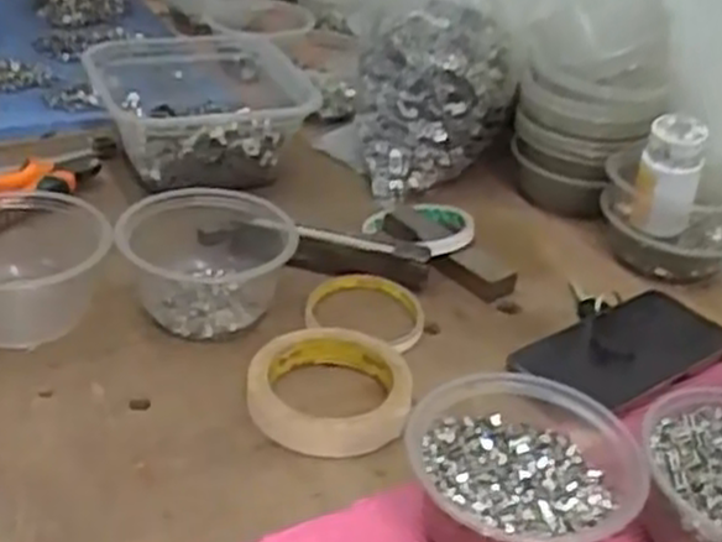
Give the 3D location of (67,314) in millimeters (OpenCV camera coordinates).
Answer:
(-199, 30, 643)

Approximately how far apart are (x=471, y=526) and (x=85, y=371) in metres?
0.27

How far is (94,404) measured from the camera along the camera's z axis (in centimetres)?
55.4

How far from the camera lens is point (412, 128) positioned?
0.80 m

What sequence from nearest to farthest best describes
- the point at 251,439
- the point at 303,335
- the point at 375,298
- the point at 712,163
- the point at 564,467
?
the point at 564,467
the point at 251,439
the point at 303,335
the point at 375,298
the point at 712,163

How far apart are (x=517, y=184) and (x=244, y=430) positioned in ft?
1.28

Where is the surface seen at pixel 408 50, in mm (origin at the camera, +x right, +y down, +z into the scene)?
(39, -181, 785)

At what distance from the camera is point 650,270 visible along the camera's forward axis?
2.391 ft

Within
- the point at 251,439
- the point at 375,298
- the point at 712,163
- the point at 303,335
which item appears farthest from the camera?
the point at 712,163

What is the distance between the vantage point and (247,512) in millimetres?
490

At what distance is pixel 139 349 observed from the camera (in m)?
0.61

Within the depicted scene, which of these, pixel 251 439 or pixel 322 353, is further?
pixel 322 353

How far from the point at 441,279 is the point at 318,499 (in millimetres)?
236

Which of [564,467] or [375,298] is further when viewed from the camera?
[375,298]

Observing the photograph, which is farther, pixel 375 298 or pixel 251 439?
pixel 375 298

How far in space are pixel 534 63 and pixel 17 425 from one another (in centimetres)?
49.3

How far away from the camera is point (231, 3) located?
3.472 feet

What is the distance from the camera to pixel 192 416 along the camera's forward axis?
553 mm

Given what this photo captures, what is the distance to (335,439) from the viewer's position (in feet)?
1.76

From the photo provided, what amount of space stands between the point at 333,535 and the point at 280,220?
0.888ft

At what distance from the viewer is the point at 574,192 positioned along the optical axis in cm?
79.6

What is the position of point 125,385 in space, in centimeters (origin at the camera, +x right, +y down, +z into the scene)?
(-14.3, 6.9, 57.3)

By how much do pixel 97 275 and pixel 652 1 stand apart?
443mm
